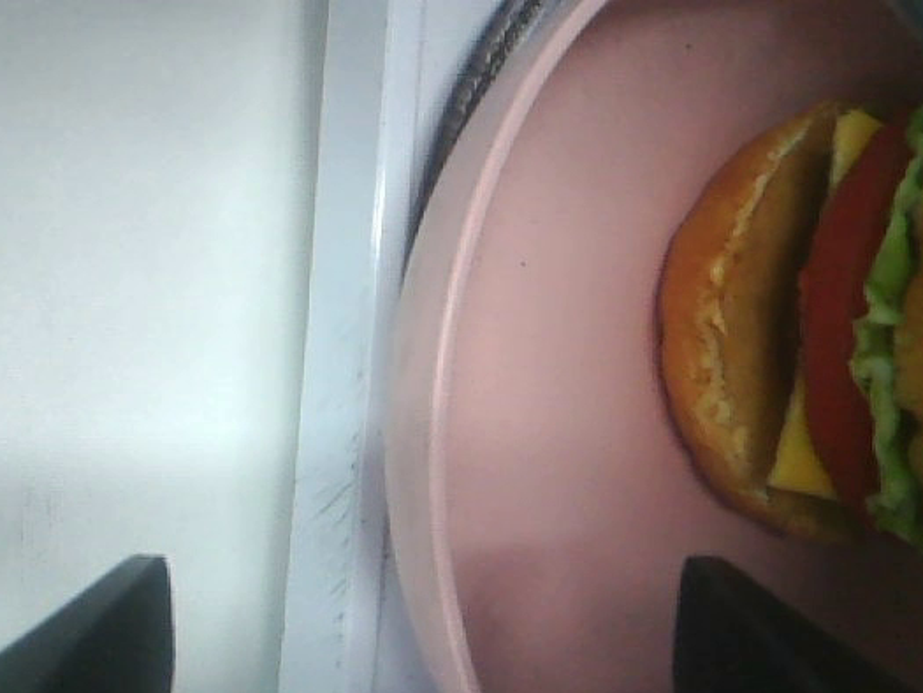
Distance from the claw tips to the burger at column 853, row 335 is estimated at 10.5 cm.
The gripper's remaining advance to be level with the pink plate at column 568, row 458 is 8.3 cm.
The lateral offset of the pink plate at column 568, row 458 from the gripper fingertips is 3.4 cm to the right.
